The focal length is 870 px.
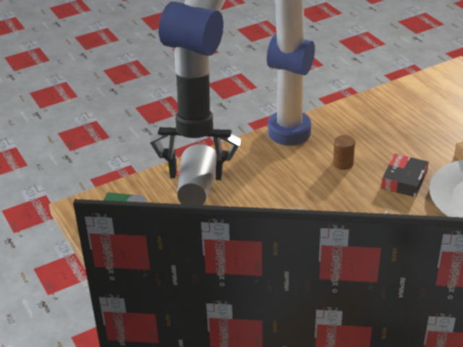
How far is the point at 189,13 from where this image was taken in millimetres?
1285

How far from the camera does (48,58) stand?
340.2 cm

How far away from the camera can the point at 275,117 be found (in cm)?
182.8

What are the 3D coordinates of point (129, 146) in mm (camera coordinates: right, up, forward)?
(-345, 92, 2940)

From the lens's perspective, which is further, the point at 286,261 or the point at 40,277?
the point at 40,277

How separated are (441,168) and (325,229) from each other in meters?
0.754

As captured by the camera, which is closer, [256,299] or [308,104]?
[256,299]

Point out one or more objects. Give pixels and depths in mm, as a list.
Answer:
- cylinder (343, 152): 1711 mm
- cup (196, 174): 1408 mm

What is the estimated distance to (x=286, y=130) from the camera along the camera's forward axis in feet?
5.876

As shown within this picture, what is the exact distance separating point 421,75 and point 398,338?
39.46 inches

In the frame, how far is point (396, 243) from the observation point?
3.370ft

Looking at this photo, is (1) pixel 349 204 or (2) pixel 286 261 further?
(1) pixel 349 204

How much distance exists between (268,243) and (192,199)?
0.372 m

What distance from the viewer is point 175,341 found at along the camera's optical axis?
1.182 m

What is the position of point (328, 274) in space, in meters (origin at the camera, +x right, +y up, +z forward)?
(0.119, -0.125, 1.071)

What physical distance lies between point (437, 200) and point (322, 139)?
0.296 metres

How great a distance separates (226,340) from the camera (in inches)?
46.06

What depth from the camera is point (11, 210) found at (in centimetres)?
269.7
